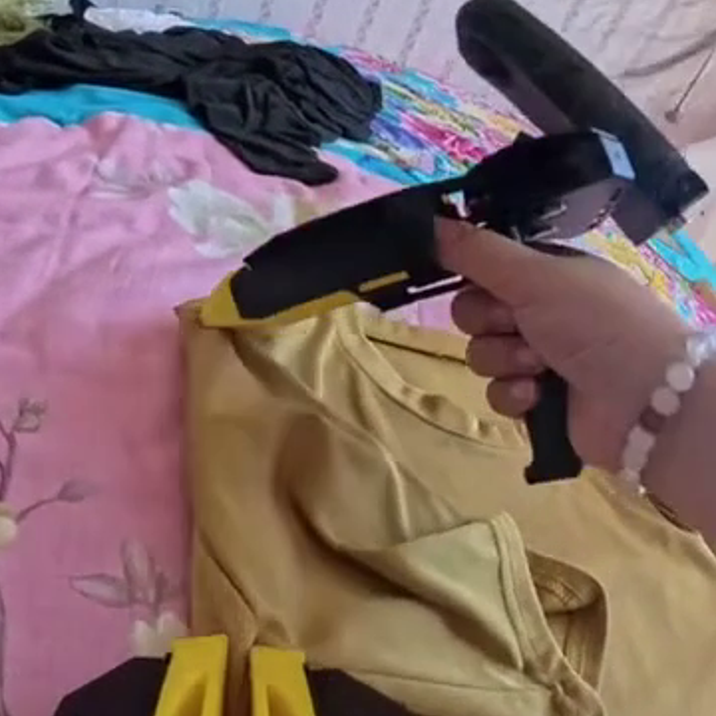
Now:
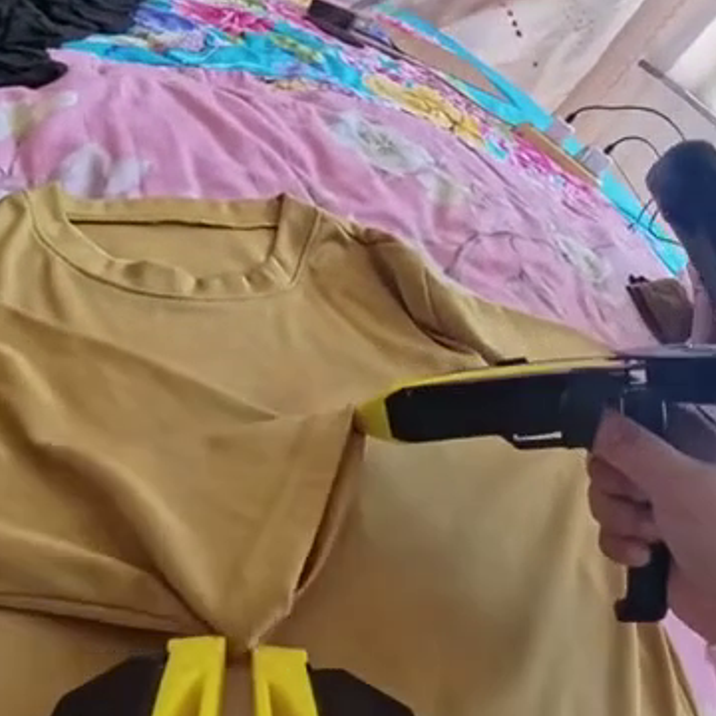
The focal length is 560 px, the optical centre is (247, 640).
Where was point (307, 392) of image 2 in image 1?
[573, 553]
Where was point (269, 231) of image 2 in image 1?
hidden
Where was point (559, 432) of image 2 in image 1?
moved
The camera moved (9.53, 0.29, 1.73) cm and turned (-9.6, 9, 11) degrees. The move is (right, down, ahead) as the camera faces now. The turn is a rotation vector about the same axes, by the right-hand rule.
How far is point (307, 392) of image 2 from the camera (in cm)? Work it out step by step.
Same point in image 1: (573, 553)
Lens distortion: too large to triangulate
Depth ≈ 29.3 cm
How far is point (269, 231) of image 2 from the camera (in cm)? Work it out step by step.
Same point in image 1: hidden, so can't triangulate
Depth ≈ 33.9 cm
